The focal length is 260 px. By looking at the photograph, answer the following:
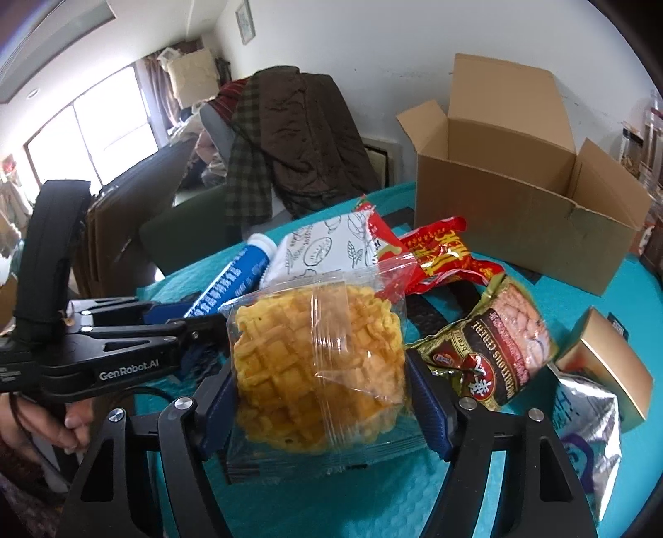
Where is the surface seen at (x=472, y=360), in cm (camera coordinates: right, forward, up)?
(7.0, 10.3, -3.7)

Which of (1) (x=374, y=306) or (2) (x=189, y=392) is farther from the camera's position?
(2) (x=189, y=392)

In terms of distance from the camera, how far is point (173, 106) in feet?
6.477

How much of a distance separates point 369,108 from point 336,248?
89.0 cm

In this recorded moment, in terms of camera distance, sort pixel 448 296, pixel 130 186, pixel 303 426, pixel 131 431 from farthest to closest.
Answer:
1. pixel 130 186
2. pixel 448 296
3. pixel 303 426
4. pixel 131 431

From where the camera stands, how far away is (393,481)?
104 millimetres

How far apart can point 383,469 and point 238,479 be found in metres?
0.084

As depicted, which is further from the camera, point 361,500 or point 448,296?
point 448,296

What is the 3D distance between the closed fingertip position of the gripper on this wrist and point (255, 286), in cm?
9.5

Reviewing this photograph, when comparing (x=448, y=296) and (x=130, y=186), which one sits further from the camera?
(x=130, y=186)

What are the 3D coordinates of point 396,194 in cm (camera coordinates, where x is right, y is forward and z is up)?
(9.0, 30.6, 11.3)

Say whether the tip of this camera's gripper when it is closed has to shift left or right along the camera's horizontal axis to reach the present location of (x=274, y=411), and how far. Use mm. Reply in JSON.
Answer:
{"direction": "left", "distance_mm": 21}

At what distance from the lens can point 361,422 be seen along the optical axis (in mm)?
89

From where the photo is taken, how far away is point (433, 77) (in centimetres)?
49.2

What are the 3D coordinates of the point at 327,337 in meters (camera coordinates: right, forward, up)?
(0.001, 0.096, -0.021)

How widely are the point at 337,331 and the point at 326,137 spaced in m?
0.771

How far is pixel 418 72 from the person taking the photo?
519 mm

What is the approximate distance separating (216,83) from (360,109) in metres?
2.218

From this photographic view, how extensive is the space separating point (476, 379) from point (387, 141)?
919mm

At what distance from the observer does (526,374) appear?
0.098 m

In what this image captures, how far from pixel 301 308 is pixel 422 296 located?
121 millimetres

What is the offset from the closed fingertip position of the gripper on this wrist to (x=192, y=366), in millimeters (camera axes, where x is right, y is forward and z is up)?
(-87, 12, -17)

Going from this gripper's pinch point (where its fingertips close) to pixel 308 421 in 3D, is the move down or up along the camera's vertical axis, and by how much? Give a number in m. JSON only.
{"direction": "down", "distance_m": 0.018}

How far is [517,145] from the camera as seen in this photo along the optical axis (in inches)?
10.63

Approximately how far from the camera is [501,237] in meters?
0.186

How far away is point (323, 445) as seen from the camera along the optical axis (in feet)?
0.292

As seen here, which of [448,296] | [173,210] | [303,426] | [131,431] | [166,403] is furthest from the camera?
[173,210]
